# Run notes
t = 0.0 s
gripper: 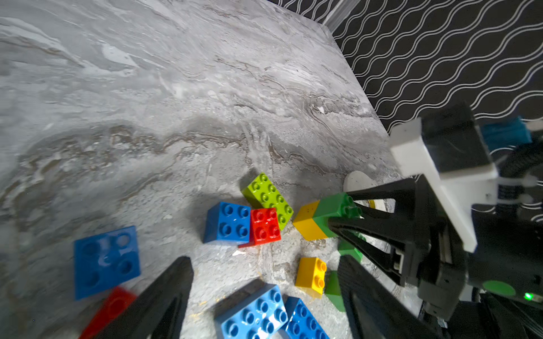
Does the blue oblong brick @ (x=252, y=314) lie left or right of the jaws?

Left.

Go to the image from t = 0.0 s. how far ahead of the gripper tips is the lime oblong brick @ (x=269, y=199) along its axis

Approx. 121 mm.

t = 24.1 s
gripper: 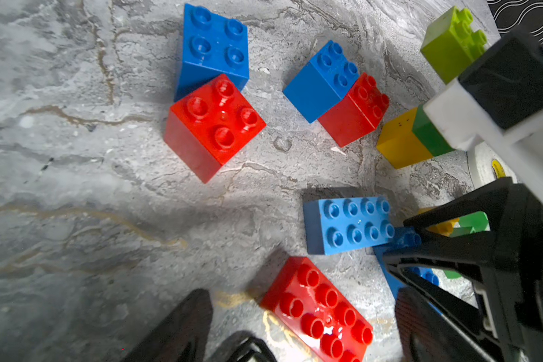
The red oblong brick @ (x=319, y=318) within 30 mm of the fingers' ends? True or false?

False.

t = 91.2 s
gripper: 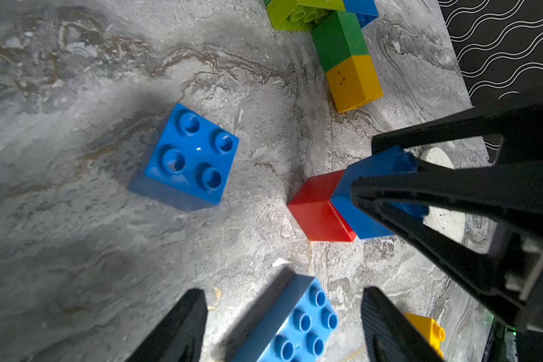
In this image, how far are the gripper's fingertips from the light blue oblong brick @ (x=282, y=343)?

Approx. 54 mm.

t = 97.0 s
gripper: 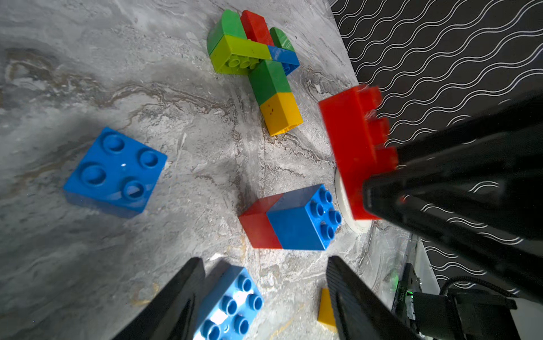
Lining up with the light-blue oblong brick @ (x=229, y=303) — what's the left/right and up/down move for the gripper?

Left by 25 mm, down by 49 mm.

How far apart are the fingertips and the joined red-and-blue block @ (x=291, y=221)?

Approx. 45 mm.

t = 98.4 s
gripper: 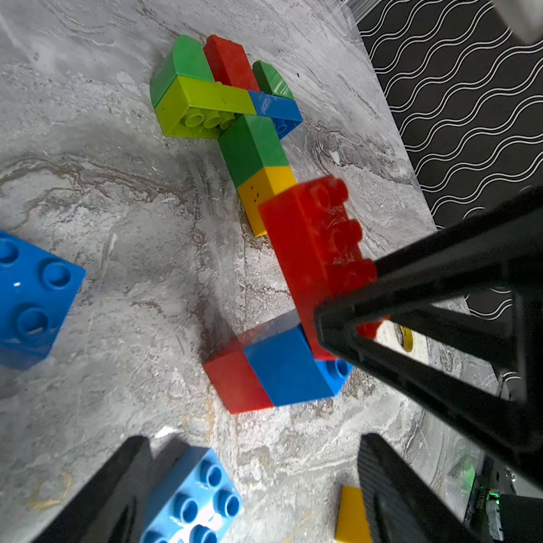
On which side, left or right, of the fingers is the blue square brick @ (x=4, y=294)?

Left.

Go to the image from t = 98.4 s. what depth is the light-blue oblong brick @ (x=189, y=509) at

Approx. 138 mm.

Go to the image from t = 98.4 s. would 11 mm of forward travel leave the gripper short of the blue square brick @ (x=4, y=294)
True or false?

True.

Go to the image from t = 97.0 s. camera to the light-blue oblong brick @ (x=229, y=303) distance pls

Approx. 127 mm.

